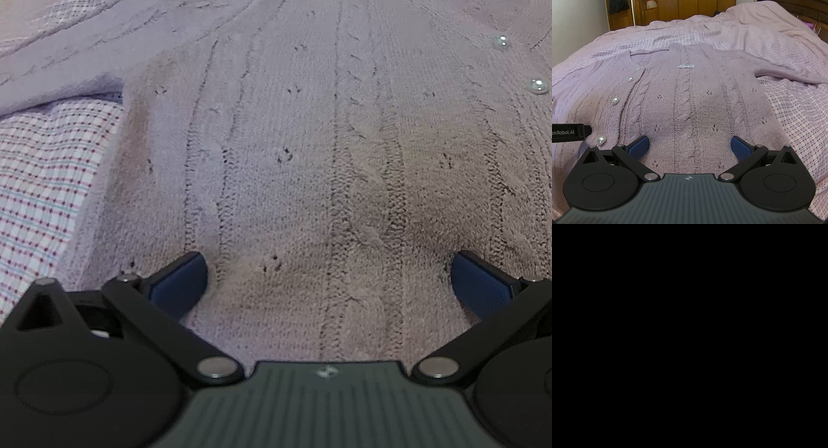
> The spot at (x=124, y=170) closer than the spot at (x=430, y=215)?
no
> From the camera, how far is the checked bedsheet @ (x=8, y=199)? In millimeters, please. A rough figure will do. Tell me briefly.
Approximately 186 millimeters.
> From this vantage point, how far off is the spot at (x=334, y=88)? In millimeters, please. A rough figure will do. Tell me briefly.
192 millimeters, roughly.
